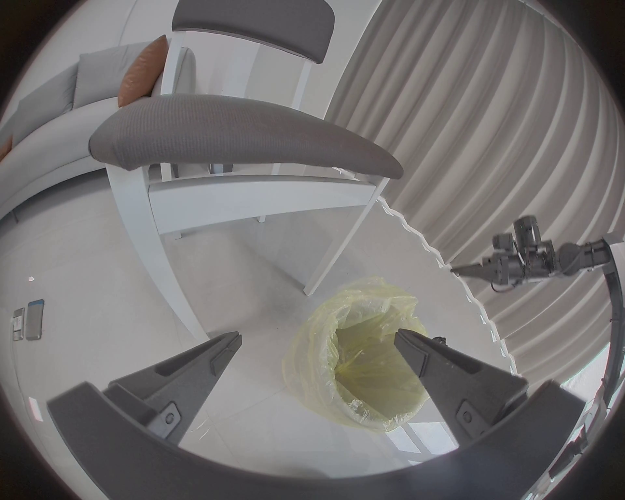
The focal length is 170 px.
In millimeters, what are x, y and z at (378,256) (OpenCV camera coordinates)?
(345, 29, 845)

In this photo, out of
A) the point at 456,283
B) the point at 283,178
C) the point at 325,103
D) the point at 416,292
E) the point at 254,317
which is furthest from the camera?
the point at 325,103

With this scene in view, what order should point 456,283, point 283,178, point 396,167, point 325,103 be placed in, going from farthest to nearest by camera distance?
1. point 325,103
2. point 456,283
3. point 396,167
4. point 283,178

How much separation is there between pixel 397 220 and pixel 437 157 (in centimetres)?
60.2

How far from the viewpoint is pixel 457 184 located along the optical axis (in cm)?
92.7

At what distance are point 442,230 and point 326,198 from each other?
1269mm

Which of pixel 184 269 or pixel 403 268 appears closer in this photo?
pixel 184 269

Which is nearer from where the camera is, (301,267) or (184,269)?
(184,269)

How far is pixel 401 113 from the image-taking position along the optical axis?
1056 millimetres

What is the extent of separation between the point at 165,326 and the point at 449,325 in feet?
3.81

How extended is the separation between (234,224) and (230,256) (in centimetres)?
16.7

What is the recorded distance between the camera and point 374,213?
121.3 cm

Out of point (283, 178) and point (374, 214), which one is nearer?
point (283, 178)

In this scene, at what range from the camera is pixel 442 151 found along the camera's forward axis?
928 millimetres

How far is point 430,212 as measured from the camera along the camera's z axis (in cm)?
112.8

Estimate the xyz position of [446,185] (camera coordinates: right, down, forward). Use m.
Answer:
(0.968, -0.476, 0.967)

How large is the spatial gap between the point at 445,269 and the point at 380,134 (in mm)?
1238

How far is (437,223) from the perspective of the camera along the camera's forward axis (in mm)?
1117

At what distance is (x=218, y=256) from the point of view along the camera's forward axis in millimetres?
518

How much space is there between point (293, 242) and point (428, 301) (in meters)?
0.75

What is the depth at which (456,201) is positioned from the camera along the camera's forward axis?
97.0 centimetres

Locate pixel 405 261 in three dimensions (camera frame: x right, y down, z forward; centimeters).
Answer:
(54.2, 6.4, 91.2)

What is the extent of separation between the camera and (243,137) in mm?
88
